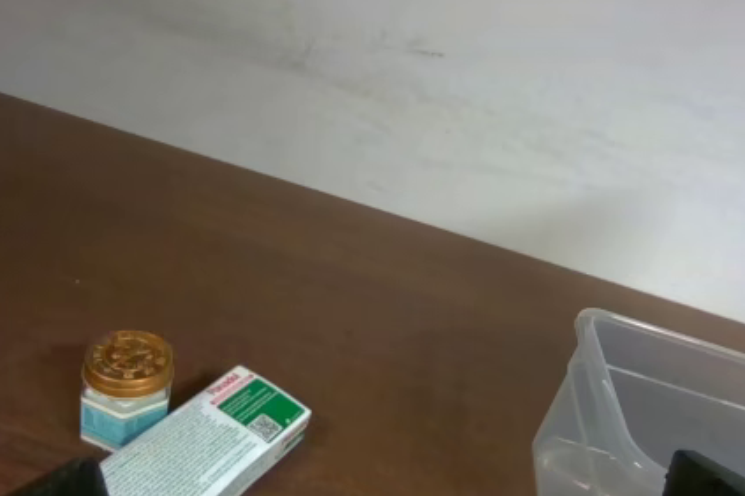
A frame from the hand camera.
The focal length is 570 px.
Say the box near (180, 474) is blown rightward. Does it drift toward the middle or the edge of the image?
the middle
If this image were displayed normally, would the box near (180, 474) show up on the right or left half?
left
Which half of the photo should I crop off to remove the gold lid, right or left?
left
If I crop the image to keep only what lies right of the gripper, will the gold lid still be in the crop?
no
